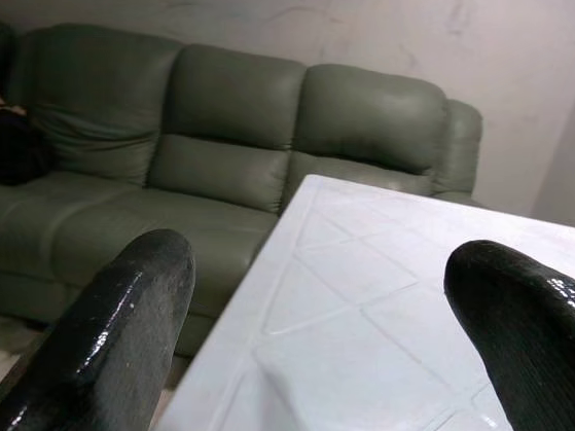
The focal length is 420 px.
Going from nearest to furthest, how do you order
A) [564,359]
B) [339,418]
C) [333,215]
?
[564,359]
[339,418]
[333,215]

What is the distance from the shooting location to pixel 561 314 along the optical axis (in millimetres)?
65

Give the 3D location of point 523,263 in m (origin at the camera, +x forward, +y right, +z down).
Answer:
(0.080, 0.046, 0.009)

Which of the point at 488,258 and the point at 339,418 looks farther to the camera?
the point at 339,418

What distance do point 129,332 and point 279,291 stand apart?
11.87 inches

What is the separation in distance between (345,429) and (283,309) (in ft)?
0.396

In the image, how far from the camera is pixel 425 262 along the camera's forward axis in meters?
0.481

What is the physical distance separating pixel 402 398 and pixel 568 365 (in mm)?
221

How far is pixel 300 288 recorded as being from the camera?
0.375 m

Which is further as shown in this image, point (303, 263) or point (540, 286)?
point (303, 263)

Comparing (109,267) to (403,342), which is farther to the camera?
(403,342)

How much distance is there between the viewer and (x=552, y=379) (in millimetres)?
65

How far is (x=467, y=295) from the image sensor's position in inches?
3.60

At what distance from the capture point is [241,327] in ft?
0.998

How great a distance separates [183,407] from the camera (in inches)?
8.86

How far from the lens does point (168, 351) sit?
8.5cm

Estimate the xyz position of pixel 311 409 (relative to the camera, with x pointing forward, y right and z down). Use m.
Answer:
(0.239, 0.014, 0.113)

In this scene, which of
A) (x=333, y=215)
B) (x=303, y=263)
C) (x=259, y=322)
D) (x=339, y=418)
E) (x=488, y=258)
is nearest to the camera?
(x=488, y=258)

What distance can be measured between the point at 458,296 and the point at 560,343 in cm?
3.2

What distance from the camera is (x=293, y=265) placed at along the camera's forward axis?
41.6 centimetres

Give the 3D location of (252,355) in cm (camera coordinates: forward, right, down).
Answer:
(27.6, -2.3, 9.3)

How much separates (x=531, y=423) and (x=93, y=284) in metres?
0.080

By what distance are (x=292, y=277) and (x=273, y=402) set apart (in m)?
0.161
